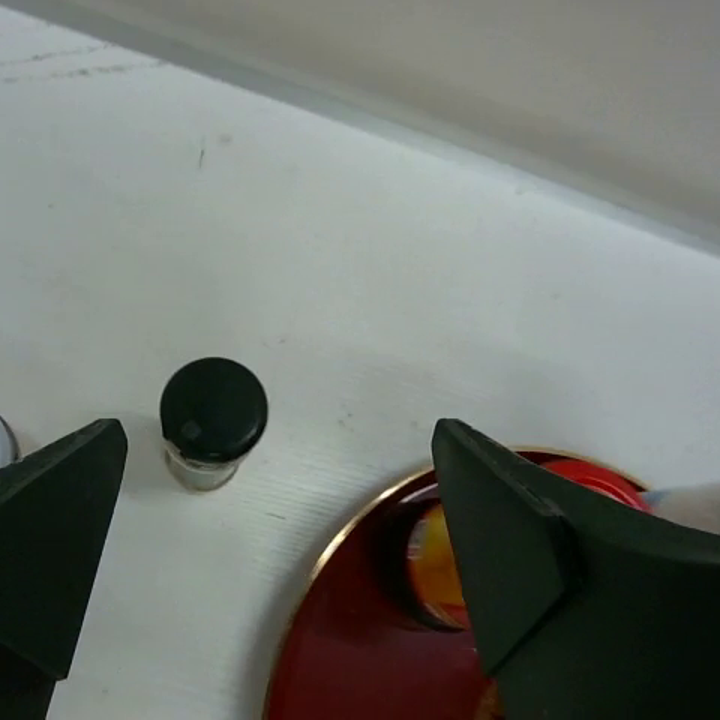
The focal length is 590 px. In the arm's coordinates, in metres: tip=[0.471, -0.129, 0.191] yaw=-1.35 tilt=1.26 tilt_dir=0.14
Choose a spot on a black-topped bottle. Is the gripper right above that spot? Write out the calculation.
Black-topped bottle: pixel (213, 408)
Going straight down, the gripper lands at: (208, 516)
Offset right in the image: about -0.010 m
Offset up in the image: about 0.026 m
Image right, in the arm's axes = (cos(yaw), sin(yaw)) = (cos(-1.35), sin(-1.35)) = (0.219, -0.976)
Image up, in the arm's axes = (-sin(yaw), cos(yaw)) = (0.976, 0.219)
Move = offset right * image right + offset up * image up = -0.010 * (0.219, -0.976) + 0.026 * (0.976, 0.219) = (0.023, 0.015) m
New position = tip + move = (0.471, -0.129) + (0.023, 0.015) = (0.494, -0.114) m
Length of the move = sqrt(0.023^2 + 0.015^2) = 0.027 m
Lined up (within 0.02 m)? 0.027 >= 0.02, so no
